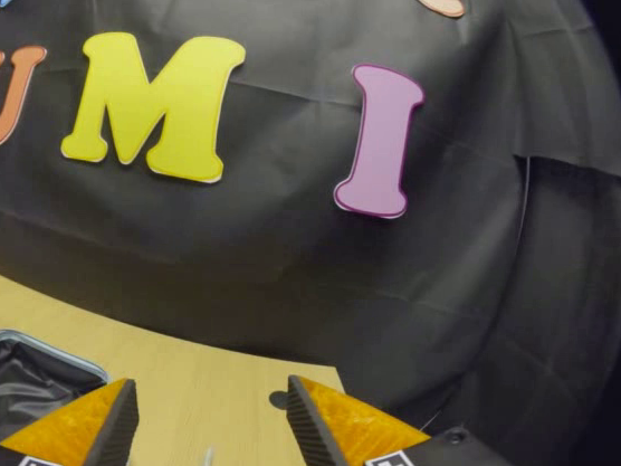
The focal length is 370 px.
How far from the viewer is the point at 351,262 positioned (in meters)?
0.807

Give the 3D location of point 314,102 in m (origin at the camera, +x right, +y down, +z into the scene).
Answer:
(0.023, -0.309, 0.734)

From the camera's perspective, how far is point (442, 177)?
0.796 m

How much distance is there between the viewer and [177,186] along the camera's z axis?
73.7 centimetres

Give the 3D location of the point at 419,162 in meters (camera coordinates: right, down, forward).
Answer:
(0.249, -0.175, 0.783)

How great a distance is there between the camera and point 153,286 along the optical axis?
0.774m

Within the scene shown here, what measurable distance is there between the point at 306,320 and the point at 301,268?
0.140m

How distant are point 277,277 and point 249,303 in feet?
0.306

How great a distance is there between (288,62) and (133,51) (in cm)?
34.9

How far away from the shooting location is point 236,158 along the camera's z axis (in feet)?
2.434

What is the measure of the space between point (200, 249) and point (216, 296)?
129 millimetres

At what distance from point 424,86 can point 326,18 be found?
0.893 feet

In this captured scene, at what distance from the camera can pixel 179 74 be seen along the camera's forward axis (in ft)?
2.266

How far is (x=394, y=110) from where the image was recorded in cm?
74.9

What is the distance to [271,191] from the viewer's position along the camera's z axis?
75.1 centimetres

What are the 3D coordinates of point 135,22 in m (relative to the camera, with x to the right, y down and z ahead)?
(-0.357, -0.572, 0.658)

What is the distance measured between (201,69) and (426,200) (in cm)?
58.0

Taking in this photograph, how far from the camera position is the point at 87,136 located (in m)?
0.693
